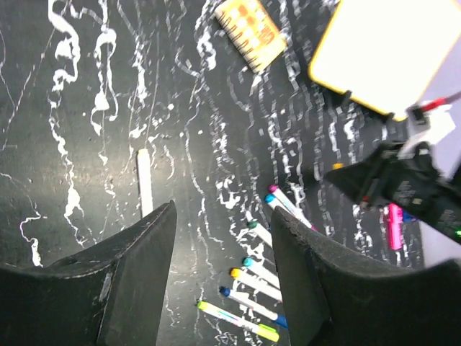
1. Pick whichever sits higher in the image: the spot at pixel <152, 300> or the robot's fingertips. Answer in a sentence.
The robot's fingertips are higher in the image.
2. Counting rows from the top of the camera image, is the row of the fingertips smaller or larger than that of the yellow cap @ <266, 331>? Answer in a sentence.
The row number is smaller for the fingertips.
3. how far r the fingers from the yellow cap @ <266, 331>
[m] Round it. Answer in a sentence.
The distance separating the yellow cap @ <266, 331> from the fingertips is 0.32 meters.
